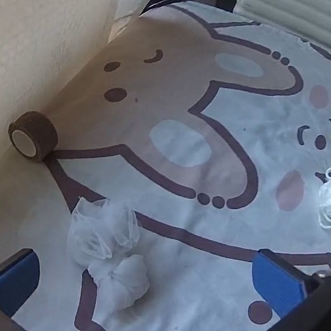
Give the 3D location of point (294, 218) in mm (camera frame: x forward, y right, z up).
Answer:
(331, 124, -50)

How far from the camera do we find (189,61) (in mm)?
450

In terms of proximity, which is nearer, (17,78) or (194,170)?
(17,78)

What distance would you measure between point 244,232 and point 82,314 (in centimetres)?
15.5

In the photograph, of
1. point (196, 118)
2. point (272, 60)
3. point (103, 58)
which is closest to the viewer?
point (196, 118)

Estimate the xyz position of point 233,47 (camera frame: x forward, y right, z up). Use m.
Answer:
(0.484, 0.097, 0.165)

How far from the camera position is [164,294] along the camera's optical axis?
271mm

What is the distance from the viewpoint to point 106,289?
243 mm

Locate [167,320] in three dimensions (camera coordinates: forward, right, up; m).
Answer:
(0.259, 0.002, -0.117)

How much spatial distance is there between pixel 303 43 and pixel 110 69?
0.302 meters

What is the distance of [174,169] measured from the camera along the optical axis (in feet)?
1.130

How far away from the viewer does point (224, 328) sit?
26.0 centimetres

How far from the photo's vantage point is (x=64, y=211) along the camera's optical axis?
0.304 m

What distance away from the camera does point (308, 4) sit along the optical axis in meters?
0.484

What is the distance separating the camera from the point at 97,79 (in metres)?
0.410

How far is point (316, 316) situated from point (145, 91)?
0.354 meters

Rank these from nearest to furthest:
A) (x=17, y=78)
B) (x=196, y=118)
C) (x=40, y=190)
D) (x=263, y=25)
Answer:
1. (x=17, y=78)
2. (x=40, y=190)
3. (x=196, y=118)
4. (x=263, y=25)

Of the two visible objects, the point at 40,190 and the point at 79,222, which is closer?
the point at 79,222

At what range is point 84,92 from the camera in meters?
0.395

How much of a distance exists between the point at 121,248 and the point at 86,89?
0.696 feet

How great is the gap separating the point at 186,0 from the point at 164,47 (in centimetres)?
15.4

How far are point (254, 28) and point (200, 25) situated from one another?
3.44 inches

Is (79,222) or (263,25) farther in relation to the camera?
(263,25)
